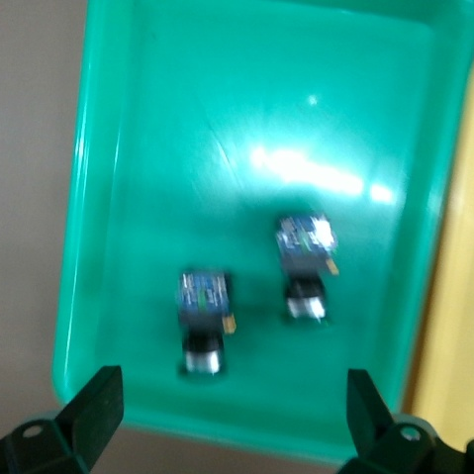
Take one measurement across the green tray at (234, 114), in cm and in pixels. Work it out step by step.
Physical size ≈ 25.1 cm
Opposite edges: (70, 198), (435, 233)
Apparent size = √((435 − 70)² + (233 − 198)²) = 367 px
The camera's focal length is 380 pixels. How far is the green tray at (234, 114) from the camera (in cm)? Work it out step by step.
Depth = focal length × physical size / apparent size = 380 × 25.1 / 367 = 26.0 cm
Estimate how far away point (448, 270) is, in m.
0.252
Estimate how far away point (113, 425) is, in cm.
14.0
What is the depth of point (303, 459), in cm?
30.3
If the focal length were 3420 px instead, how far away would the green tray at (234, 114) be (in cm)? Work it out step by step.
Depth = focal length × physical size / apparent size = 3420 × 25.1 / 367 = 233.9 cm
